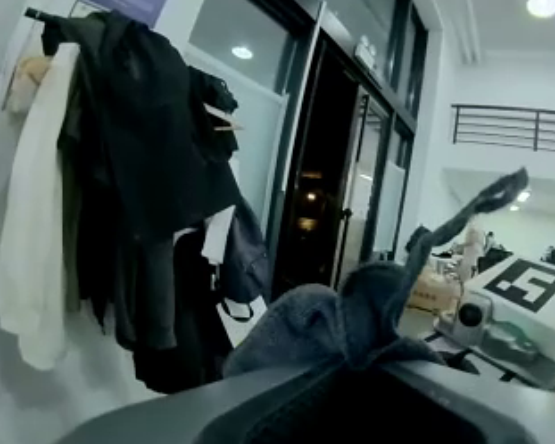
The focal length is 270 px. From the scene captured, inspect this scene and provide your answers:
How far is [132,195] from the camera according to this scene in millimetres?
571

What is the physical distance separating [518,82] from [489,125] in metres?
0.99

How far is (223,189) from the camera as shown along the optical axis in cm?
74.3

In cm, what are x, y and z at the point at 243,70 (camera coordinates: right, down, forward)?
(-25.4, -97.3, 166.0)

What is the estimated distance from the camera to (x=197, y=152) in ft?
2.28

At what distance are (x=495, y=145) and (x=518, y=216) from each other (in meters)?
1.52

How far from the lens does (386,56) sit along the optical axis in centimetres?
297.8

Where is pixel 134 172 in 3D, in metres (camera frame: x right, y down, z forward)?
(-0.311, -0.106, 0.577)

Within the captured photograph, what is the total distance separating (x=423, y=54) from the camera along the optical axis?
11.878 feet

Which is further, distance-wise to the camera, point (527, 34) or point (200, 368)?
point (527, 34)

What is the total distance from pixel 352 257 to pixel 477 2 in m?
4.36

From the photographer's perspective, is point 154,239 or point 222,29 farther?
point 222,29

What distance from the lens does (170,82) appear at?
0.65 m

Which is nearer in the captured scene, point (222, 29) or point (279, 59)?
point (222, 29)

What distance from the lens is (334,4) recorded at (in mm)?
2047

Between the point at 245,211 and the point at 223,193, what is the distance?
243 millimetres

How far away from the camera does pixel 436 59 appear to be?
349.8 centimetres

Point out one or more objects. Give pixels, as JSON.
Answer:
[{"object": "cloth", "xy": [343, 323]}]
